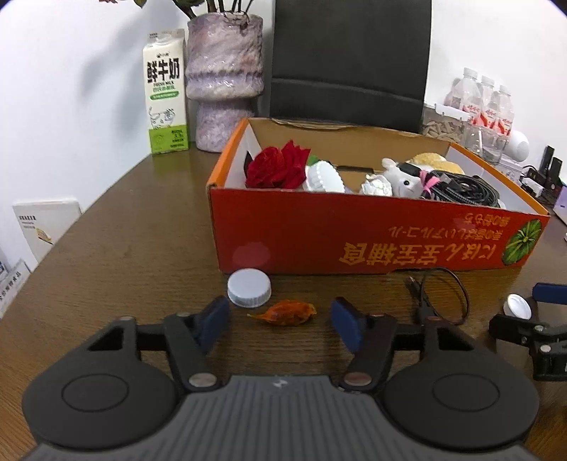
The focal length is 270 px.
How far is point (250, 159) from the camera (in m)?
0.274
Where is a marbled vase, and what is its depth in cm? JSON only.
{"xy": [225, 78], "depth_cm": 34.0}
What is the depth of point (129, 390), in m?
0.048
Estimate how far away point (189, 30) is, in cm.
30.5
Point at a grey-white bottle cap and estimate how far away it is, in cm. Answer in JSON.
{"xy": [249, 287], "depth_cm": 17.1}
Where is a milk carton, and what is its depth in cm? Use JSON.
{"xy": [167, 96], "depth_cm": 37.6}
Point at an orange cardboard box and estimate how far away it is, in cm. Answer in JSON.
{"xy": [354, 245], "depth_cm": 17.5}
